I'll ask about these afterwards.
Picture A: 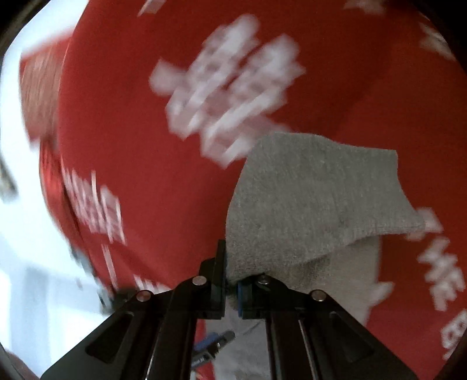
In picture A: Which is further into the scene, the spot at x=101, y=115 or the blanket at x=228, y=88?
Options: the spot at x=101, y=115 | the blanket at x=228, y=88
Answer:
the spot at x=101, y=115
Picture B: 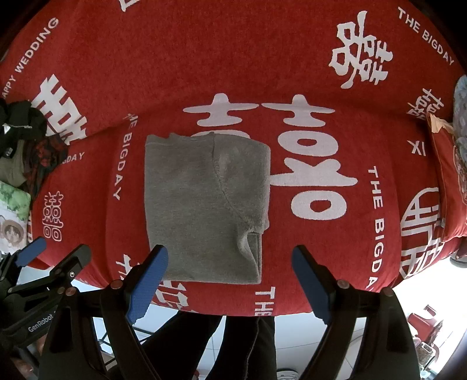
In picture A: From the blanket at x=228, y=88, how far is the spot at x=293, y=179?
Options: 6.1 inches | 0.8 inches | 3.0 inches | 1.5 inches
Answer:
6.1 inches
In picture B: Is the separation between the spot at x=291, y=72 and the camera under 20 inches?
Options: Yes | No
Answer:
Yes
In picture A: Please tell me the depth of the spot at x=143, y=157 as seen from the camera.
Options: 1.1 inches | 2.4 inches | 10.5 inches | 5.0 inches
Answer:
10.5 inches
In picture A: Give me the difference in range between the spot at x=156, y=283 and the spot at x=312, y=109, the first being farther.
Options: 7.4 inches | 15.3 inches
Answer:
15.3 inches
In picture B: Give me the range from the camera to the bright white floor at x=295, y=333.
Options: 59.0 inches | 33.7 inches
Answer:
33.7 inches
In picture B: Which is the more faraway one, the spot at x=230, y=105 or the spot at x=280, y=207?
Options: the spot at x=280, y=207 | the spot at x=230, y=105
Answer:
the spot at x=230, y=105
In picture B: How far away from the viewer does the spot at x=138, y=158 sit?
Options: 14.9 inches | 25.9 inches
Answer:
14.9 inches
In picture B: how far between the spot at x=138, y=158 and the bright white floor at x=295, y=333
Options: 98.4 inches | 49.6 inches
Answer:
49.6 inches
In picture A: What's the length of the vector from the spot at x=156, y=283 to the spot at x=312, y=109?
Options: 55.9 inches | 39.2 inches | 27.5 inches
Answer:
27.5 inches
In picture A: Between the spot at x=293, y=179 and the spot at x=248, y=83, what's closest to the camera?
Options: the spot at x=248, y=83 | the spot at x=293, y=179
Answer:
the spot at x=293, y=179
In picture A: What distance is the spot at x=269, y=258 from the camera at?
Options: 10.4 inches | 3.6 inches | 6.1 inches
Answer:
3.6 inches
